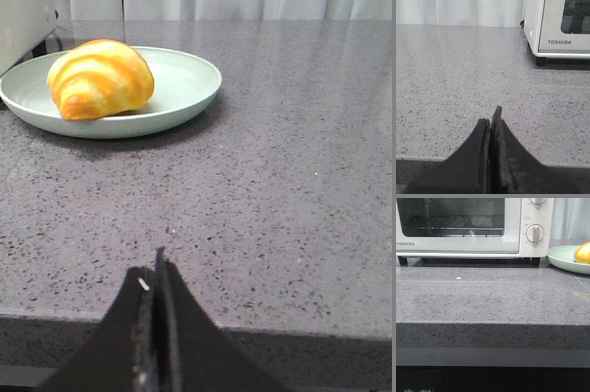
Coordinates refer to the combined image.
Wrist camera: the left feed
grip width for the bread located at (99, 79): 7.7 centimeters
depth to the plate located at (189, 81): 39.8 centimeters
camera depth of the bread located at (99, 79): 27.7 centimeters
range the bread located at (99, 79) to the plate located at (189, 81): 14.5 centimeters
